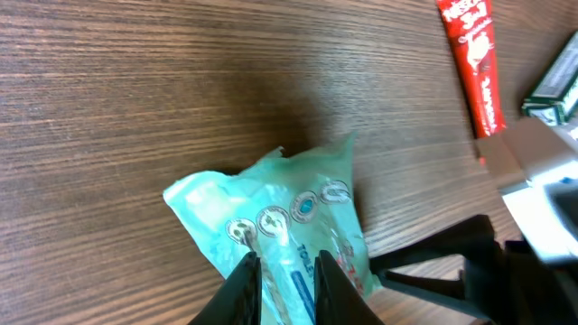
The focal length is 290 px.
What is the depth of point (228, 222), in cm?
12.4
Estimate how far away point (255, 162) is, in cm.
14.3
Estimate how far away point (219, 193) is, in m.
0.120
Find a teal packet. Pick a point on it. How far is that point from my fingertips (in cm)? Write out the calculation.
Where the fingertips would meet: pixel (286, 266), depth ≈ 9.5 cm
Teal packet: pixel (275, 211), depth ≈ 12.3 cm
Forward = object depth - fingertip depth = 12.3 - 9.5 = 2.8 cm
Right of the fingertips ≈ -0.5 cm
Down from the fingertips ≈ -1.3 cm
Straight-line distance = sqrt(forward^2 + right^2 + down^2) = sqrt(2.8^2 + (-0.5)^2 + (-1.3)^2) = 3.1 cm
